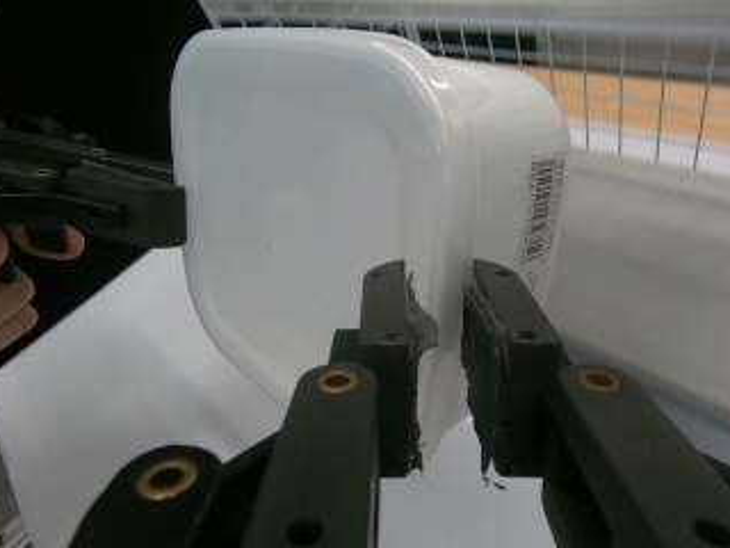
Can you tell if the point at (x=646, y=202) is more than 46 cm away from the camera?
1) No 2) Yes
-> 1
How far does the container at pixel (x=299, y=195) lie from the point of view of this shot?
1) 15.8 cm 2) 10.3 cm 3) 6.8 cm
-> 1
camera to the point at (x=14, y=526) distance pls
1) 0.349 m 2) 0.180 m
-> 1
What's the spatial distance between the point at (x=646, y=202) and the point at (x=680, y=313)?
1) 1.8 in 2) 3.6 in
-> 2
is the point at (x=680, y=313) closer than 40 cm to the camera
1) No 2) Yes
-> 2
